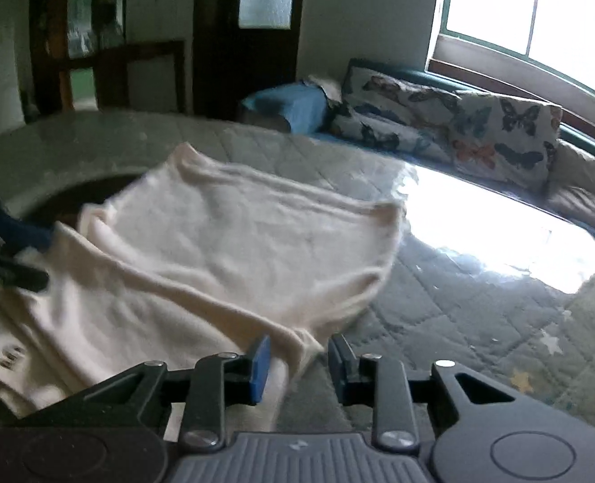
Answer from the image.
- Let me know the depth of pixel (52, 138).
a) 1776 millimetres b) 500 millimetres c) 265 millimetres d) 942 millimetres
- b)
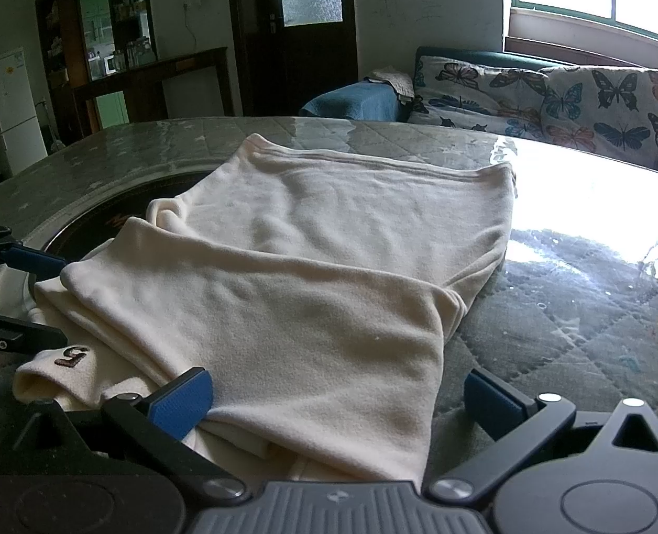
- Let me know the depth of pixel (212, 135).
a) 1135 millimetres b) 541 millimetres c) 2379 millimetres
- b)
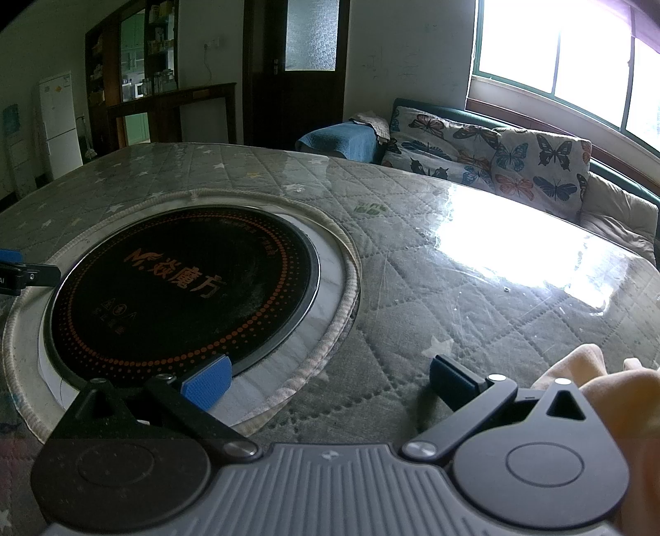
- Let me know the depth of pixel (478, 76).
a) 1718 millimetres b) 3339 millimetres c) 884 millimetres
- a)
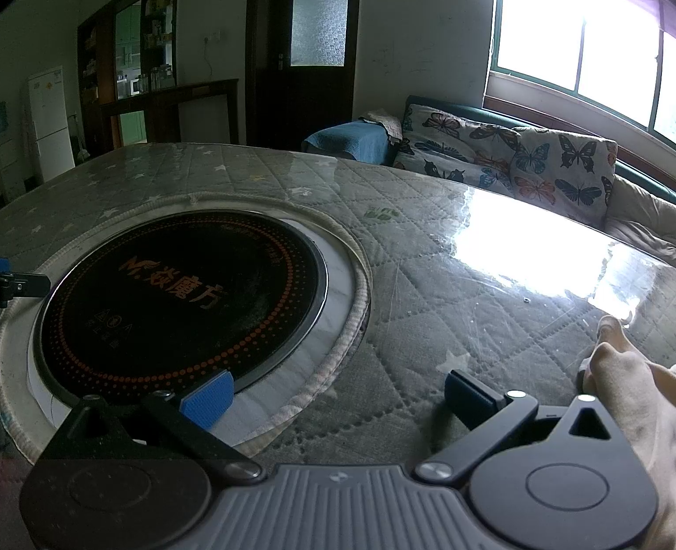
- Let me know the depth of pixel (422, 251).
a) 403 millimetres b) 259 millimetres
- b)
